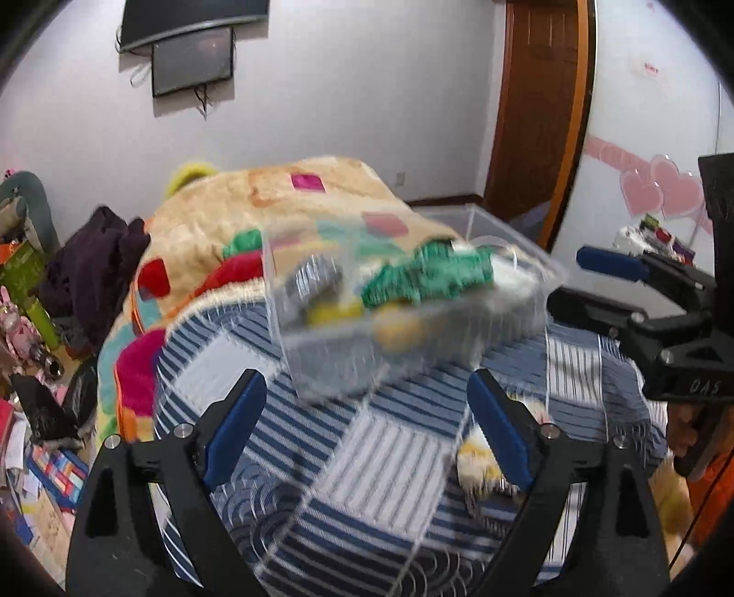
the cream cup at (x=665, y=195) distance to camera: Not in this picture.
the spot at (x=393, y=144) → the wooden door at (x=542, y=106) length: 114.9 cm.
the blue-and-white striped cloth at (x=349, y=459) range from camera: 16.4 cm.
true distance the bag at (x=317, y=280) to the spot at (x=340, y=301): 2.5 cm.
